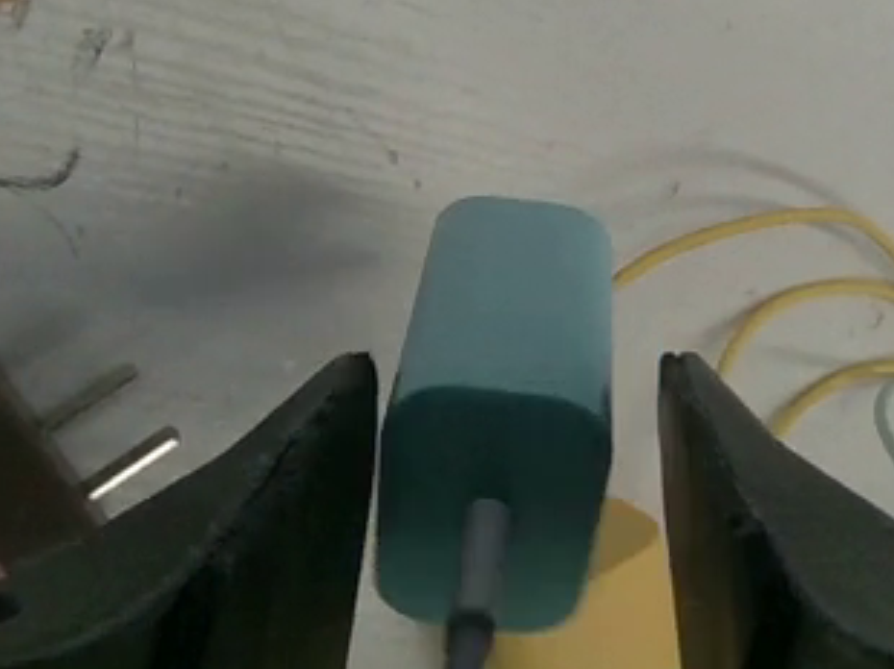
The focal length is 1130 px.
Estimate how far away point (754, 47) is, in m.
0.253
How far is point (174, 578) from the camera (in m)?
0.079
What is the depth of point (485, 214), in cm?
16.4
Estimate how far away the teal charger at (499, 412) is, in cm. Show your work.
Actual size ≈ 2.5 cm
Edges: (391, 402), (609, 424)
Size in the image = √((609 - 391)² + (424 - 402)²) = 219 px
Distance from the camera = focal length × actual size / size in the image = 1130 × 2.5 / 219 = 12.9 cm
